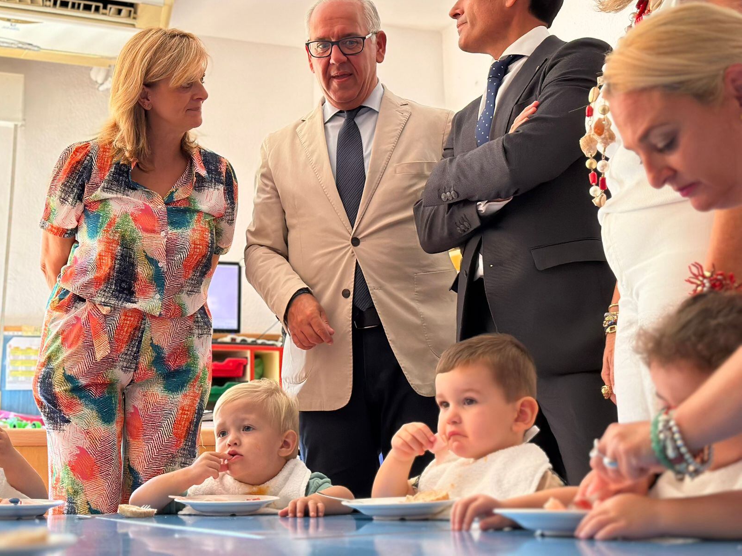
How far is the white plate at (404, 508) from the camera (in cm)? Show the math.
Edges: (342, 504), (452, 504)
True span ≈ 14.0 cm
Span in the image = 452 - 342 = 110 px
Focal length ≈ 950 px
Distance from the camera = focal length × true span / span in the image = 950 × 14.0 / 110 = 120.9 cm
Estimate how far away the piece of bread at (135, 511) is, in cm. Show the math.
Edges: (117, 509), (155, 513)
True span ≈ 6.1 cm
Span in the image = √((155 - 117)² + (513 - 509)²) = 38 px
Distance from the camera = focal length × true span / span in the image = 950 × 6.1 / 38 = 152.5 cm
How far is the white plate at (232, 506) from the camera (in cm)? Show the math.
Edges: (173, 498), (279, 498)
True span ≈ 16.5 cm
Span in the image = 279 - 173 = 106 px
Distance from the camera = focal length × true span / span in the image = 950 × 16.5 / 106 = 147.9 cm
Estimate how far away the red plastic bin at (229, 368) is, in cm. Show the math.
Edges: (211, 367), (245, 367)
True span ≈ 16.0 cm
Span in the image = 245 - 211 = 34 px
Distance from the camera = focal length × true span / span in the image = 950 × 16.0 / 34 = 447.1 cm
